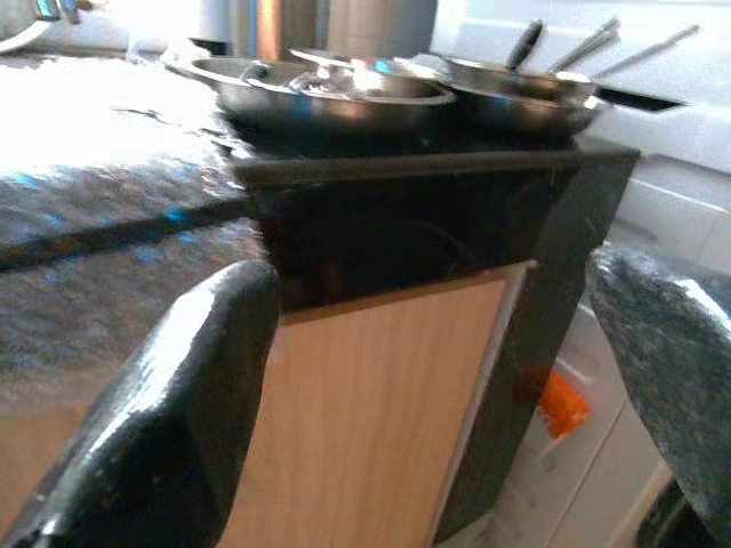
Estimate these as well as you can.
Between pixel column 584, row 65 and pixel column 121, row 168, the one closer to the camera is pixel column 121, row 168.
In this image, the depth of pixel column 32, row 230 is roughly 18.0cm.
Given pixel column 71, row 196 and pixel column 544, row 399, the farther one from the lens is pixel column 544, row 399.
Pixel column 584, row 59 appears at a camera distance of 48.8cm.
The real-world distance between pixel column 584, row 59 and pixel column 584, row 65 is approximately 0.6cm.
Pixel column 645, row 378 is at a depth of 7.8cm.
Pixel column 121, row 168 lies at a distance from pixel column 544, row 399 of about 53.1cm.
